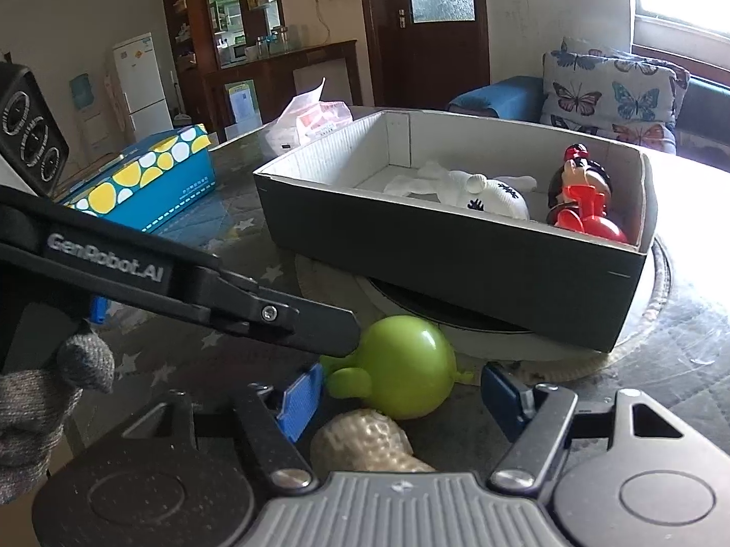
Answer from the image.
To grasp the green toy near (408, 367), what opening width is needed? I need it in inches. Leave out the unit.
1.8
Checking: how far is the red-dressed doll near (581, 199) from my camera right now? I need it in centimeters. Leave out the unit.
20.5
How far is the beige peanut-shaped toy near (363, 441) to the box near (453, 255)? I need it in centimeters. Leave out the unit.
11.9
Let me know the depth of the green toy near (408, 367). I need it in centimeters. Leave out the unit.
15.0
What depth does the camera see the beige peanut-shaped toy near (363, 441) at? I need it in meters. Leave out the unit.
0.133
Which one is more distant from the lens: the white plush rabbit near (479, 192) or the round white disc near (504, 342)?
white plush rabbit
